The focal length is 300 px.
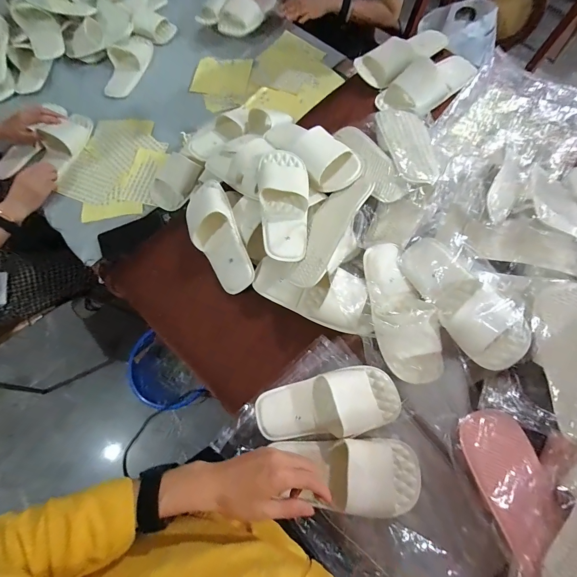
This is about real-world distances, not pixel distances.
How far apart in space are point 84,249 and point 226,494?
2.225ft

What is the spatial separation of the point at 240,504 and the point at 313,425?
18.5 centimetres

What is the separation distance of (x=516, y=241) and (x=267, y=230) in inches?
17.40

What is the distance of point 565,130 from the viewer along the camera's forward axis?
650 mm

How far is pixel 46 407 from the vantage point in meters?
1.253

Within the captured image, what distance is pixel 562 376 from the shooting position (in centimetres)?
45.9

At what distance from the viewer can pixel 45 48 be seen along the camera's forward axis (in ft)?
3.032

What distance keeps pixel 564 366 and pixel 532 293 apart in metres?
0.118

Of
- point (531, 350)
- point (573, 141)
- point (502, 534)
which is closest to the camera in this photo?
point (502, 534)

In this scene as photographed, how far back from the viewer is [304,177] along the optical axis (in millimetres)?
585

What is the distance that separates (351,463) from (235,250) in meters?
0.398

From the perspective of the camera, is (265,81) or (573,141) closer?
(573,141)

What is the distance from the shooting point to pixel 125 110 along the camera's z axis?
2.933ft

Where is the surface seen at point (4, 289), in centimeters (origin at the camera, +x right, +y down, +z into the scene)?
(-77.8, 0.4, 82.4)

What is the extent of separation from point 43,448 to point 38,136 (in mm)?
1189

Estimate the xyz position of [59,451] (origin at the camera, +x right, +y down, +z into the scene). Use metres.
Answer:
(-0.945, 0.671, 1.241)

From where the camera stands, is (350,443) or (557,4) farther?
(557,4)

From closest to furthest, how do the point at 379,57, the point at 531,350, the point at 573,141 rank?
the point at 531,350 < the point at 573,141 < the point at 379,57

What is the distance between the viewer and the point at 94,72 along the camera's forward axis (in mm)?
930

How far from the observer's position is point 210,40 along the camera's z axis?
991mm

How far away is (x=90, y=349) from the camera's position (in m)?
1.314

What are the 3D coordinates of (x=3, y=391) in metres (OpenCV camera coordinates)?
(-1.148, 0.416, 1.216)
